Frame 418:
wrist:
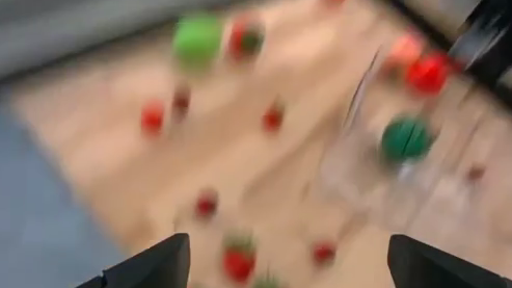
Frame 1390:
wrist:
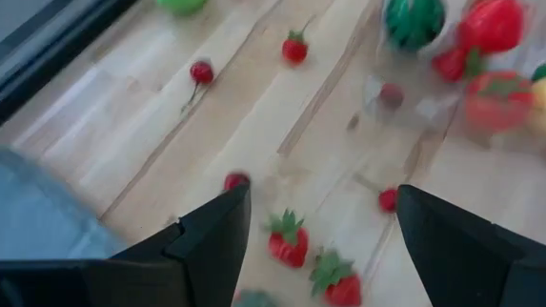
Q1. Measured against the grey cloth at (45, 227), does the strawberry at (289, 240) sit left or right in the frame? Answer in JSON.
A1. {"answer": "right"}

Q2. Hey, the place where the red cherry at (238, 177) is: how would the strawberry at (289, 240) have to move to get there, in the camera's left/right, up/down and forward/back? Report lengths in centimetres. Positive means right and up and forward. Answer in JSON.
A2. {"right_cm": -4.4, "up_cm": 4.3, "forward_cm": 3.1}

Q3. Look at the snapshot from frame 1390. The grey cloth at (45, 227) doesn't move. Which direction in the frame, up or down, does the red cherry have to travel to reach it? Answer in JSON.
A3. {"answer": "down"}

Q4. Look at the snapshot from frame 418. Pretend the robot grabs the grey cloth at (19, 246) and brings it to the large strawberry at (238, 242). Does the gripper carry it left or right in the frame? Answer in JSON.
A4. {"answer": "right"}

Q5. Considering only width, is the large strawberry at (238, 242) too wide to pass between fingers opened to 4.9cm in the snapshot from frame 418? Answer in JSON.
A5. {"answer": false}

